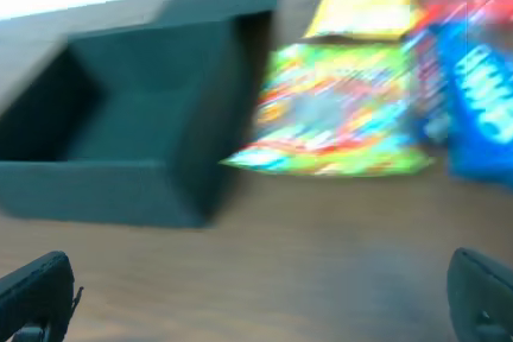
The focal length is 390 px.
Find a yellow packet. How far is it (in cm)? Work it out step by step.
Position in the image: (367, 11)
Endpoints: (317, 10), (411, 0)
Apparent size = √((411 - 317)² + (10 - 0)²) = 95 px
Real size ≈ 10.2 cm
Distance from the camera = focal length · real size / apparent size = 390 · 10.2 / 95 = 41.9 cm
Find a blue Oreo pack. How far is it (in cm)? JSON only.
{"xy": [499, 154], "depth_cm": 24.1}
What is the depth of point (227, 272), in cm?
26.3
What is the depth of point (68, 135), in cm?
41.3
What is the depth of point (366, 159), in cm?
28.0
